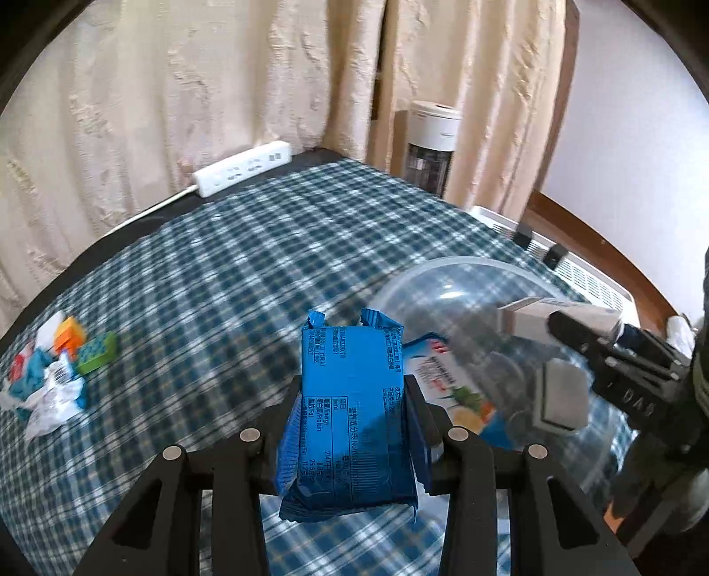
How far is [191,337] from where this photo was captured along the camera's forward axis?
209 millimetres

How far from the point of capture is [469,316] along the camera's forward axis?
233mm

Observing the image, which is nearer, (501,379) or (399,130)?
(501,379)

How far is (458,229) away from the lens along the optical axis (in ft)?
1.045

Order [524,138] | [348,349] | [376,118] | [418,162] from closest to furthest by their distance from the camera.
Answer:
1. [348,349]
2. [376,118]
3. [418,162]
4. [524,138]

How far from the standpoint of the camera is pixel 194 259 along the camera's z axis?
27.6 cm

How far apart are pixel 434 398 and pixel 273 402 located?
0.110 metres

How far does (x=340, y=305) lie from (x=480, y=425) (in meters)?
0.148

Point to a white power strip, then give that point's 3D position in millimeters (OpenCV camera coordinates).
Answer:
(243, 168), at (-195, -248, 399)

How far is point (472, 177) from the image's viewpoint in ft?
2.525

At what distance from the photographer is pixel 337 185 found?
1.267ft

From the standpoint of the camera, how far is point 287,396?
95 mm

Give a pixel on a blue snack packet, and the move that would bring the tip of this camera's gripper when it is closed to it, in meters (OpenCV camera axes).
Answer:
[352, 416], offset (-0.001, 0.005, -0.032)

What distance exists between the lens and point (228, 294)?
24.2 centimetres

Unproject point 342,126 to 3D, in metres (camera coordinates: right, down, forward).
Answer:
(-0.028, -0.360, 0.443)

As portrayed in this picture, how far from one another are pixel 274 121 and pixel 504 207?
1080 mm

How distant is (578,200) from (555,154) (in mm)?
441

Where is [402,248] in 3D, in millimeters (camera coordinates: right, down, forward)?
(49, -68, 287)

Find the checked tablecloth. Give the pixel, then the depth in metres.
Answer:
(248, 266), 0.268 metres

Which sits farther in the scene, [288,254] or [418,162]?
[418,162]
